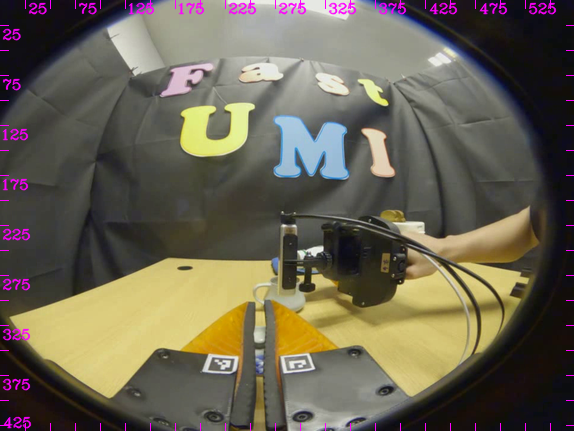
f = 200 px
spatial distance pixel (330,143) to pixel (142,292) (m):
0.958
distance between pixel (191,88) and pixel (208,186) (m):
0.639
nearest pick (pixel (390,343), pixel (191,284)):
pixel (390,343)
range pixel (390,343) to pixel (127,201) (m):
1.058
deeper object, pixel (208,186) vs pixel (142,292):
pixel (208,186)
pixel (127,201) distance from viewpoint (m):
0.666
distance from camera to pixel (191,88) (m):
0.709
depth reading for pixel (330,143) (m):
0.833
